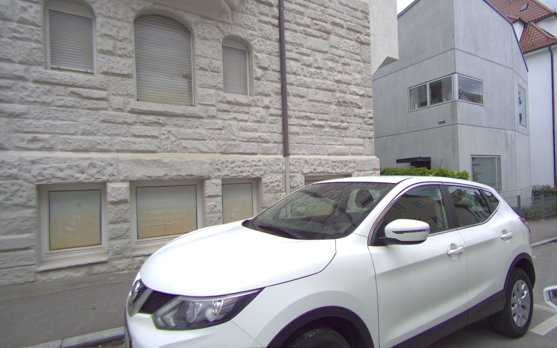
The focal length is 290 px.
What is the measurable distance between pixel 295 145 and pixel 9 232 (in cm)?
481

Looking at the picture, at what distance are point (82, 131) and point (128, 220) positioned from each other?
1.49 meters

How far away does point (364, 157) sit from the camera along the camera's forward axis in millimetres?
7218

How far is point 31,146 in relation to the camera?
3.96 m

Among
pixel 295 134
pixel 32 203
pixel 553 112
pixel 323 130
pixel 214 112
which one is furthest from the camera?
pixel 553 112

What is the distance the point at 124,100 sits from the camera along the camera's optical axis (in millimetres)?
4544

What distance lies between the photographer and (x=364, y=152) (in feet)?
24.0

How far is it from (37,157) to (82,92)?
108 centimetres

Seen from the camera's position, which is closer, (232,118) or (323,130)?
(232,118)

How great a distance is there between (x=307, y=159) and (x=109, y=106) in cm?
384

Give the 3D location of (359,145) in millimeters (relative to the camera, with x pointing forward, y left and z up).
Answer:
(7222, -1984, 749)

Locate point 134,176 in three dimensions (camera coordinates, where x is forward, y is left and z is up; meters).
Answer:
(4.55, 2.33, -0.01)

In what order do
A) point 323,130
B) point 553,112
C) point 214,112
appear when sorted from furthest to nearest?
1. point 553,112
2. point 323,130
3. point 214,112

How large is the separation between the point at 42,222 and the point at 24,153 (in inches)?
38.3

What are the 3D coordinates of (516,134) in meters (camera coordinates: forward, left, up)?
(15.35, -12.67, 2.17)

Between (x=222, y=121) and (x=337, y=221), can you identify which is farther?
(x=222, y=121)

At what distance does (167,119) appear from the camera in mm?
4878

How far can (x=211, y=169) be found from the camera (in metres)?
5.21

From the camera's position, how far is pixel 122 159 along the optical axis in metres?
4.51

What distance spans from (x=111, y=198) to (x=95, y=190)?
432 millimetres

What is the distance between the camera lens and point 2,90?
12.6ft

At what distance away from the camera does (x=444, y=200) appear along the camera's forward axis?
2625mm

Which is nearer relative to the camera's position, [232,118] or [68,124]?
[68,124]
